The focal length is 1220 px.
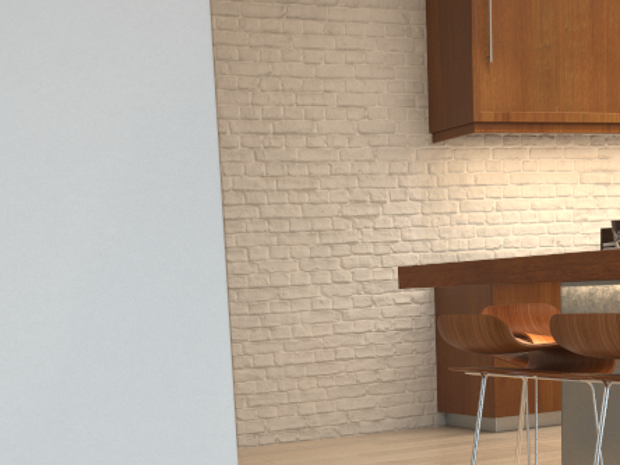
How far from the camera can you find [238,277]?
22.6 ft

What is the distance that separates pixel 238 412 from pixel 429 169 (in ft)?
6.05

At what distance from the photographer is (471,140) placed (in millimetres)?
7614

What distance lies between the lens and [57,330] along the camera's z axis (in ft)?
6.77

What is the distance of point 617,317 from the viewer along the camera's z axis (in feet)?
9.72

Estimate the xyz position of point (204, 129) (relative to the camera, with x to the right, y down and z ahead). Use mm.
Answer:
(-182, -171, 2207)

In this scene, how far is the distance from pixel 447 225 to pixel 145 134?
5.46 m

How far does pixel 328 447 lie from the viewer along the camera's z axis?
667 centimetres

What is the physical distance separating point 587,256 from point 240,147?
3.88m

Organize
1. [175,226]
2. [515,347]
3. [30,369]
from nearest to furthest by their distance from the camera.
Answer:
[30,369], [175,226], [515,347]

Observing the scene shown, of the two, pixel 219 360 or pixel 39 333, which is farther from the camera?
pixel 219 360

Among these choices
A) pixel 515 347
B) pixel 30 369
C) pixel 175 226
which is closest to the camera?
pixel 30 369

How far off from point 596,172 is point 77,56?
6.29 meters

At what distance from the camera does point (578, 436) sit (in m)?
3.89

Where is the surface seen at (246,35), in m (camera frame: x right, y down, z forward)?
(-0.34, -1.01, 7.00)

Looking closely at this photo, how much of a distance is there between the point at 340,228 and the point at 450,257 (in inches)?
30.0

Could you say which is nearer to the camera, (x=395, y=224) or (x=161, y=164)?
(x=161, y=164)

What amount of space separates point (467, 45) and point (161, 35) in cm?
512

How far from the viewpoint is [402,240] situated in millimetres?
7367

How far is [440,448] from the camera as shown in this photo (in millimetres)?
6375

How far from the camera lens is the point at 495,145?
25.2 feet

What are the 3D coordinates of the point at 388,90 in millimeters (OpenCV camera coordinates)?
(445, -775, 7380)
